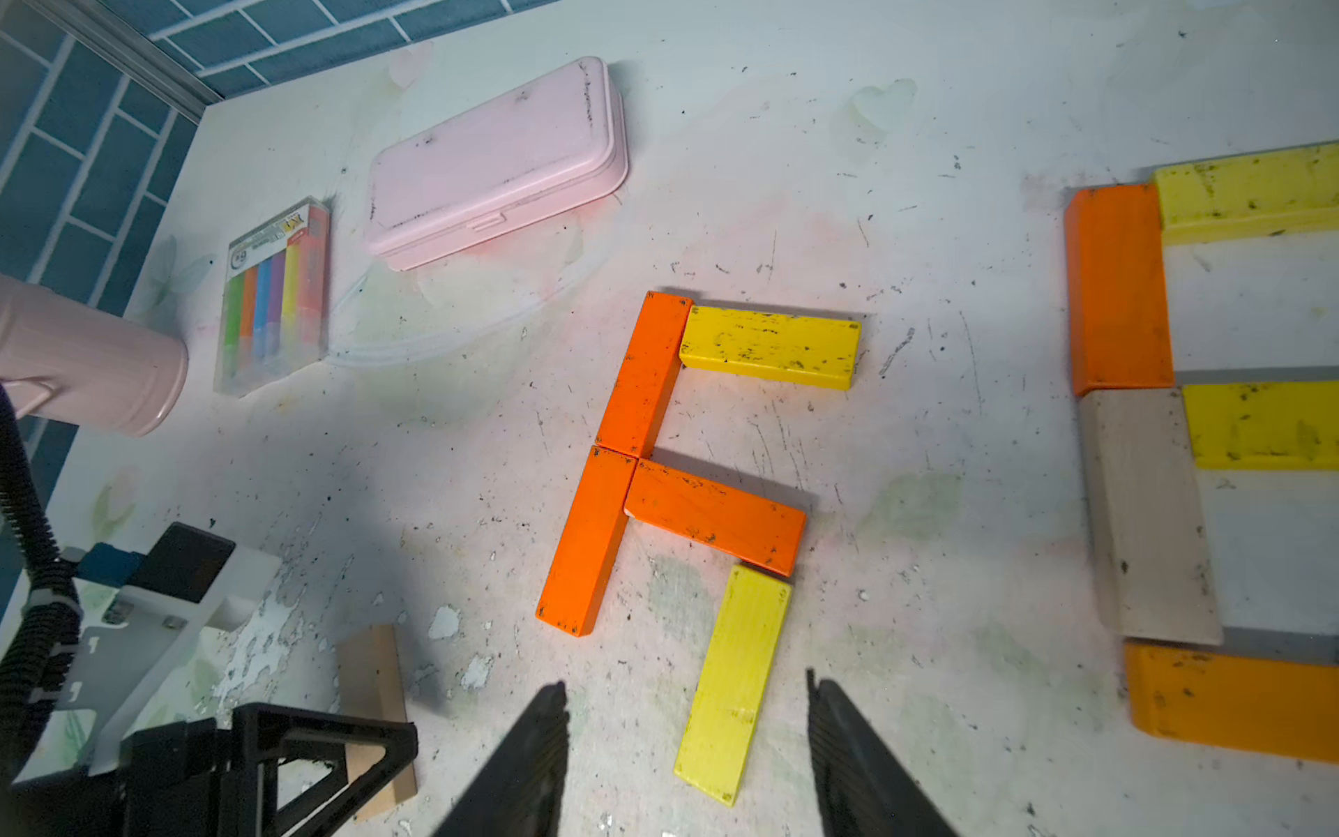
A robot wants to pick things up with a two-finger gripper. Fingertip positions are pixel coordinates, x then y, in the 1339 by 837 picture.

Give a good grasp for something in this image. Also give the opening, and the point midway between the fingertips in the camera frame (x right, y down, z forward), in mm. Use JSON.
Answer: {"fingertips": [[649, 551], [722, 457]], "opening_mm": 60, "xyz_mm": [5, 35, 249]}

